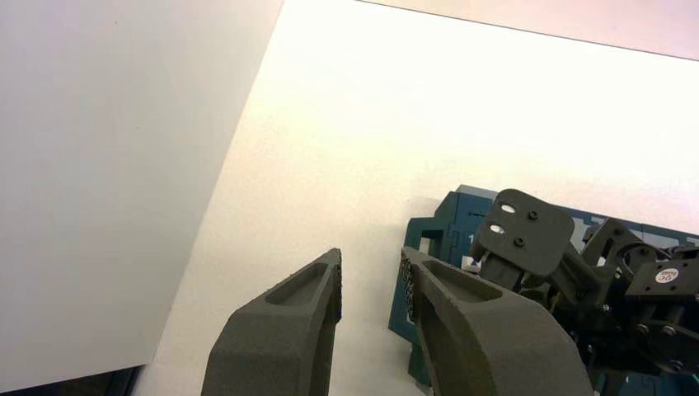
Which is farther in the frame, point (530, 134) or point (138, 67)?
point (530, 134)

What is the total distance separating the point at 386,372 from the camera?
16.37 inches

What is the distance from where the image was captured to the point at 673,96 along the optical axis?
0.540 meters

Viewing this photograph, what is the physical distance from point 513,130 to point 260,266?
40.7cm

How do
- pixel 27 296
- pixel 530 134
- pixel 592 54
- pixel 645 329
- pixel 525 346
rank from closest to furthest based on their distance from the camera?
pixel 525 346 → pixel 645 329 → pixel 27 296 → pixel 530 134 → pixel 592 54

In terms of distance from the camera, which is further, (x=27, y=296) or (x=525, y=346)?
(x=27, y=296)

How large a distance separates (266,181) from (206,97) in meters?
0.133

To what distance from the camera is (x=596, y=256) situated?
24.9cm

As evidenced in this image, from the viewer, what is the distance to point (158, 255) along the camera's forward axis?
0.391 metres

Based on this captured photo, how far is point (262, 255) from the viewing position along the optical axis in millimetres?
463

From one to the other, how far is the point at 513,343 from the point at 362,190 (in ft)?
1.391

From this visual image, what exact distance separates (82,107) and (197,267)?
9.97 inches

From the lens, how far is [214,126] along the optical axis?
18.13 inches

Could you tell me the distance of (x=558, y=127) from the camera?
0.524 m

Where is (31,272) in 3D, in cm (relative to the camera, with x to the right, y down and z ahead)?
(-21.9, 5.1, 24.4)

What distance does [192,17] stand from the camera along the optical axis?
36.8cm

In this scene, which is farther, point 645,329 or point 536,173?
point 536,173

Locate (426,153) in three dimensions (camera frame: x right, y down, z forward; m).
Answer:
(0.112, -0.066, 0.511)

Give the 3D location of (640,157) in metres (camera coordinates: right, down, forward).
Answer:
(0.419, -0.061, 0.507)

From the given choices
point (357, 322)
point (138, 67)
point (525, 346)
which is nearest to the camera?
point (525, 346)

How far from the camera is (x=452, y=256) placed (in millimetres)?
373

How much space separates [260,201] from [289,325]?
0.425 meters

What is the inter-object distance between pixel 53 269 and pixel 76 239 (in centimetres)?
2.6
